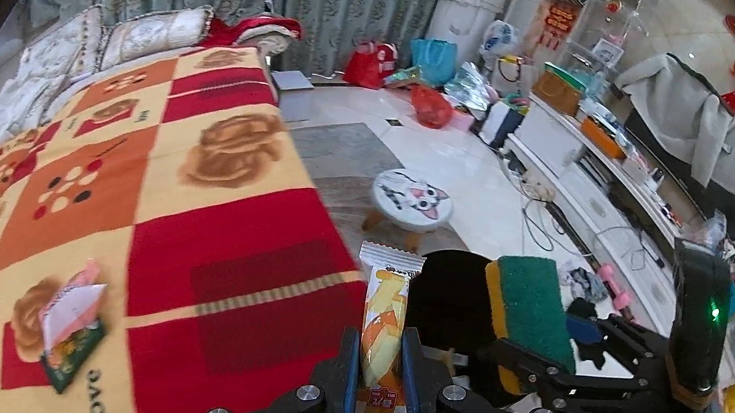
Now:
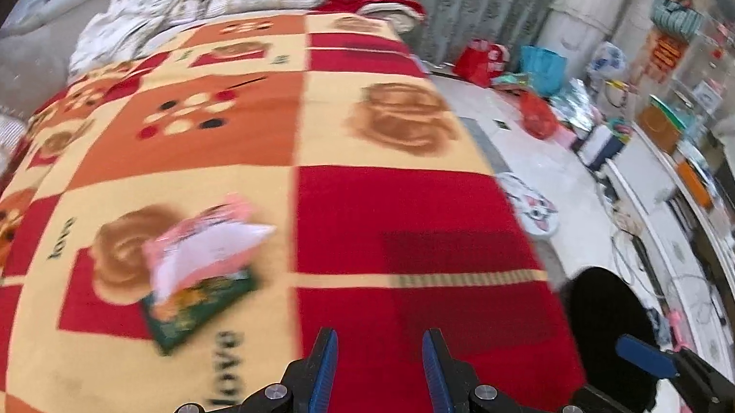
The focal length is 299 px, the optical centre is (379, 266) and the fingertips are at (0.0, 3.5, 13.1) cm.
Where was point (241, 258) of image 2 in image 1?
[90, 313]
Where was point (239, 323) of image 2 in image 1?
[97, 362]
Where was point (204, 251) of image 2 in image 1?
[67, 312]
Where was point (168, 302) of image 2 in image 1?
[54, 354]
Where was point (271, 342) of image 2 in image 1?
[116, 374]
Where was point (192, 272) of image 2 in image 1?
[63, 329]
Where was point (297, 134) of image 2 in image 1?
[140, 194]
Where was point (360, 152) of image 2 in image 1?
[186, 198]
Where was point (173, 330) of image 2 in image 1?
[62, 374]
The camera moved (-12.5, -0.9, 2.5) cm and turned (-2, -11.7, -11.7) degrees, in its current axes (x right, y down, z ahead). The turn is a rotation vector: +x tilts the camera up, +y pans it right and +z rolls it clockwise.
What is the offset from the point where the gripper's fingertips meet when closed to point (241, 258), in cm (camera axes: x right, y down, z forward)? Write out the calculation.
Match in image 1: (90, 313)
Lens distortion: too large to triangulate
Estimated depth ≈ 19.4 cm
Right of the camera ≈ -9.7 cm
Down from the camera ≈ -0.6 cm
Offset = (right, down, depth) - fingertips = (-9.7, -0.6, 19.4) - (0.0, 3.5, 13.1) = (-9.7, -4.1, 6.3) cm
Between the fingers? no
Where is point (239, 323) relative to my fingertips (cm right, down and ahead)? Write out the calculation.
Match in image 1: (97, 362)
Lens distortion: too large to triangulate
Estimated depth ≈ 18.8 cm
Right of the camera ≈ -9.7 cm
Down from the camera ≈ 3.9 cm
Offset = (right, down, depth) - fingertips = (-9.7, 3.9, 18.8) - (0.0, 3.5, 13.1) = (-9.7, 0.4, 5.7) cm
Between the fingers? no
